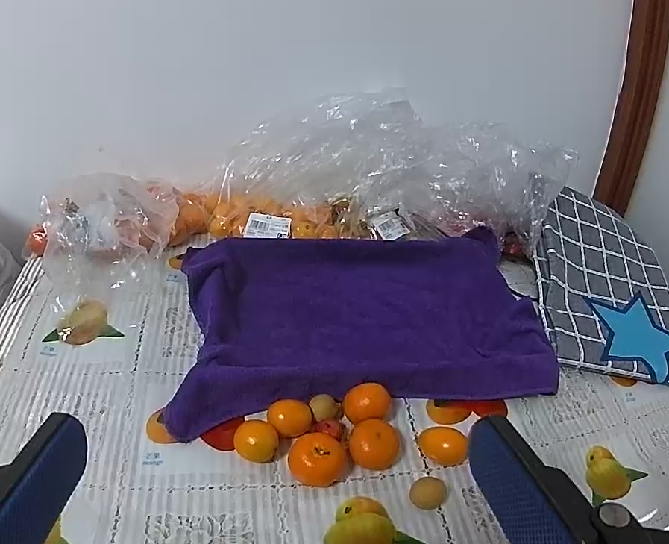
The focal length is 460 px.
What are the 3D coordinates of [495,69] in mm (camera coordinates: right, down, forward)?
(258, -312, 636)

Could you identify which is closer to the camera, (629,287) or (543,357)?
(543,357)

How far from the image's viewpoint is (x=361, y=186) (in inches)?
24.48

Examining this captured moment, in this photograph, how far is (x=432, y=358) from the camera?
448mm

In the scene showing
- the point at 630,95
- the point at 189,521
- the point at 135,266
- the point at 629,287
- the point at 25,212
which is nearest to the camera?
the point at 189,521

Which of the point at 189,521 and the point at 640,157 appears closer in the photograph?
the point at 189,521

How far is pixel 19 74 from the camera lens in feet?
1.612

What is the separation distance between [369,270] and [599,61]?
0.572 metres

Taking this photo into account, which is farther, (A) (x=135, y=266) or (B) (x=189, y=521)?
(A) (x=135, y=266)

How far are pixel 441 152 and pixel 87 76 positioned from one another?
1.624ft

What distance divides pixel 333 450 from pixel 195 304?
0.731 ft

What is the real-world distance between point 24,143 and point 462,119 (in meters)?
0.669

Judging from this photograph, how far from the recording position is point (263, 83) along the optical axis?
0.588 meters

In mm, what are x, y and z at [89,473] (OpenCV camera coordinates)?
(-188, 158, 297)

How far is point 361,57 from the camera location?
594 millimetres

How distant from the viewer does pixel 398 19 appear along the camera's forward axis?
57.2 centimetres

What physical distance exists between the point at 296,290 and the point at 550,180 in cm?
37.4

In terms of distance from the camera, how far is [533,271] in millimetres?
619

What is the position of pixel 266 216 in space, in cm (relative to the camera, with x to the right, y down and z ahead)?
(-8.7, -7.1, 58.5)

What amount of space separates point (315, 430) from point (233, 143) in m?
0.429

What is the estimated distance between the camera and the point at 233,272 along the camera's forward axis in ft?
1.609

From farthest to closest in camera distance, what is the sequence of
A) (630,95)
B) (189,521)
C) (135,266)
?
(630,95) > (135,266) > (189,521)

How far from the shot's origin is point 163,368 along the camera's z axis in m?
0.400
